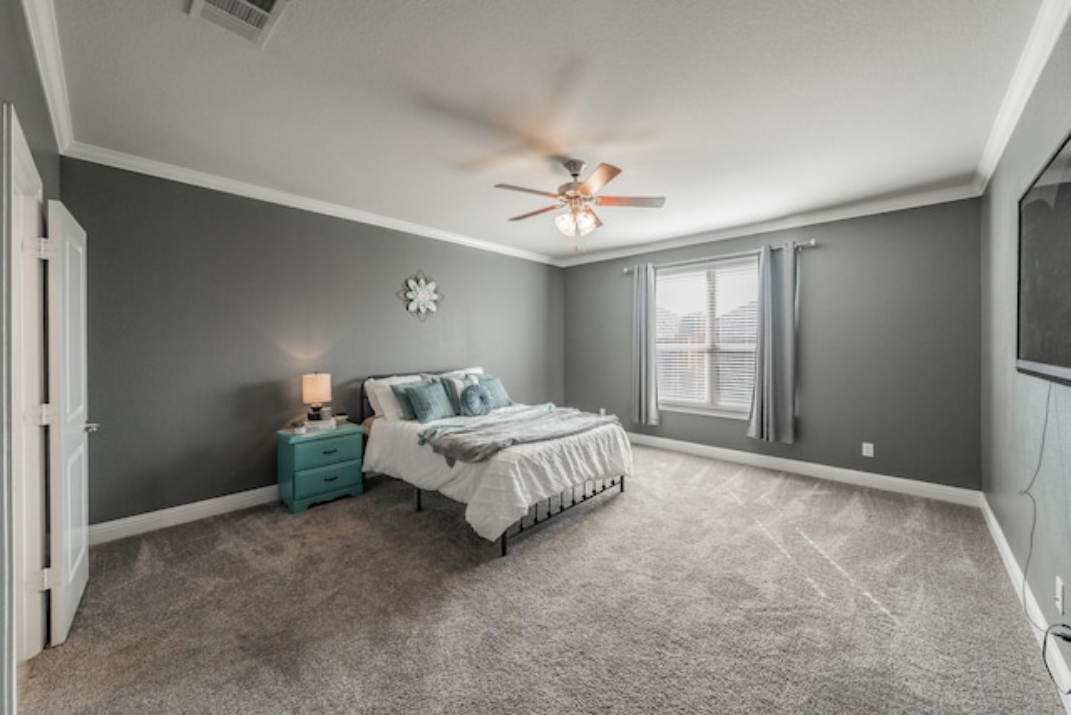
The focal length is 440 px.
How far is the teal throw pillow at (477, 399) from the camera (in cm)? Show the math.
Edge pixels: (475, 383), (475, 416)
Actual size ≈ 30.6 cm
Size in the image = 416 − 383 = 33 px
Distance from the camera = focal length × actual size / size in the image = 440 × 30.6 / 33 = 408.0 cm
